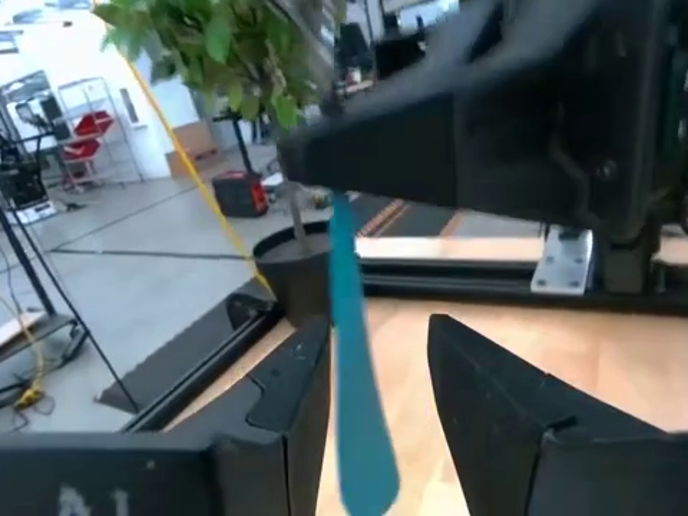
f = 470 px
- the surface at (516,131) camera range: 10.9 centimetres
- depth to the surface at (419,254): 63.2 centimetres
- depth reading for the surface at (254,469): 4.6 centimetres
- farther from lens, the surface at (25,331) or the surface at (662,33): the surface at (25,331)
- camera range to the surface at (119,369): 224.5 centimetres
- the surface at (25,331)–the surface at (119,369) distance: 67.8 centimetres
